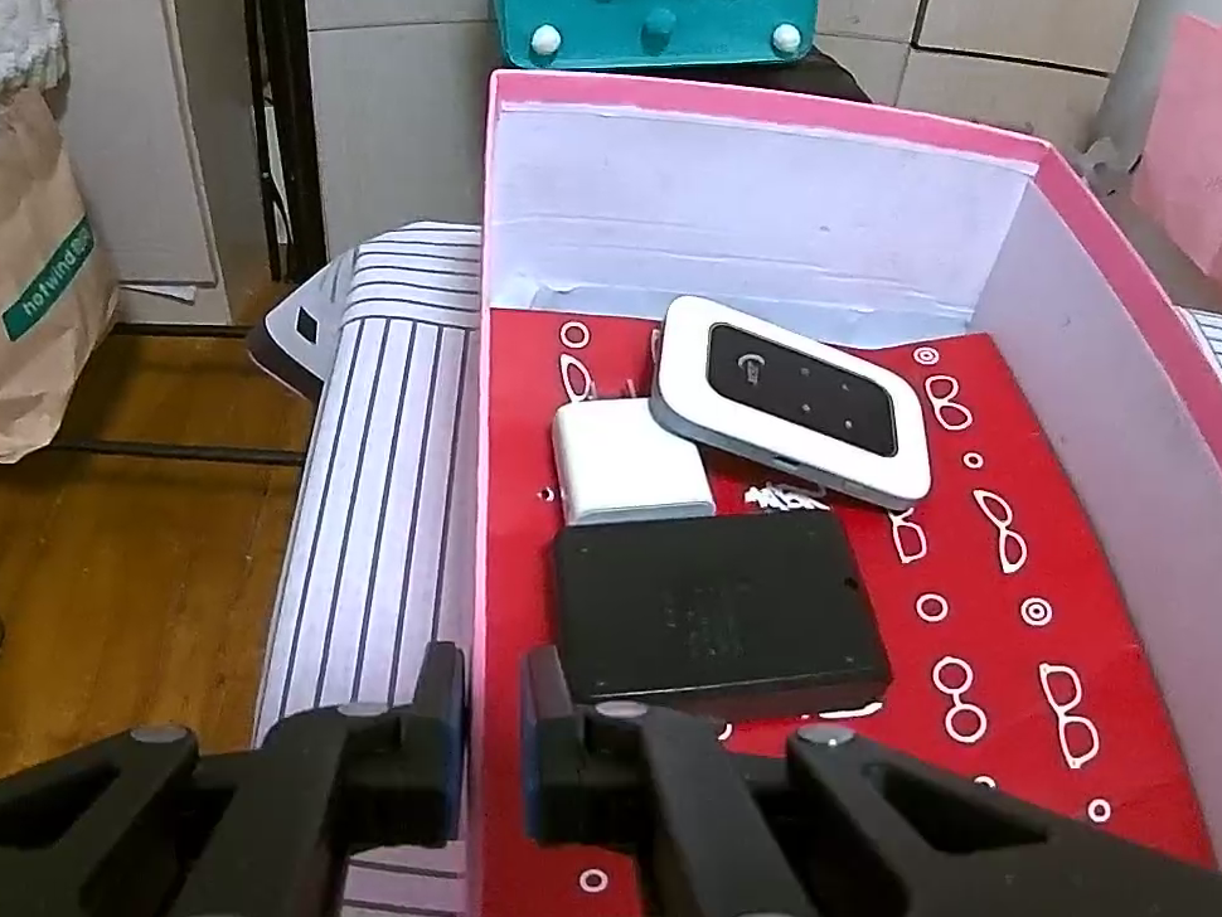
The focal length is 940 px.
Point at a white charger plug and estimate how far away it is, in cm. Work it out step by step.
Location: (628, 462)
Edge pixels: (556, 464), (700, 455)
Apparent size = √((700 - 556)² + (464 - 455)²) = 144 px
Physical size ≈ 4.5 cm
Distance = focal length × physical size / apparent size = 940 × 4.5 / 144 = 29.4 cm
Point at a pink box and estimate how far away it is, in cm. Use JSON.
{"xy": [1204, 452], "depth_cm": 21.3}
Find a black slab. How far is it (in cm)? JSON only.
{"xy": [713, 616], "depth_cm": 25.2}
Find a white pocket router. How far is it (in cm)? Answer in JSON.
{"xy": [795, 401], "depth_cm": 29.9}
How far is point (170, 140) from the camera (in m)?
1.126
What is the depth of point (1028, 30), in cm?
97.5
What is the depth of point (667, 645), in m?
0.246
